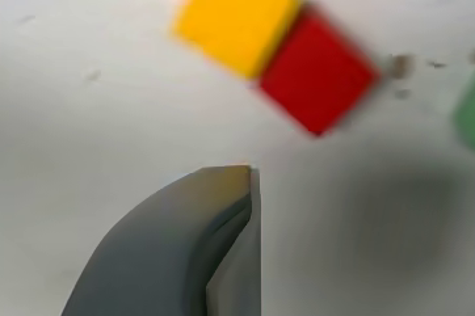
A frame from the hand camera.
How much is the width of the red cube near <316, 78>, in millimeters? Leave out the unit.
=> 44
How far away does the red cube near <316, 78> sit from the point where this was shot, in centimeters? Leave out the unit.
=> 23.3
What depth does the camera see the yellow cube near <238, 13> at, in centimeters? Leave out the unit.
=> 21.1
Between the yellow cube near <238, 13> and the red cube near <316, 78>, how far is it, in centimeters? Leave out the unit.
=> 4.6
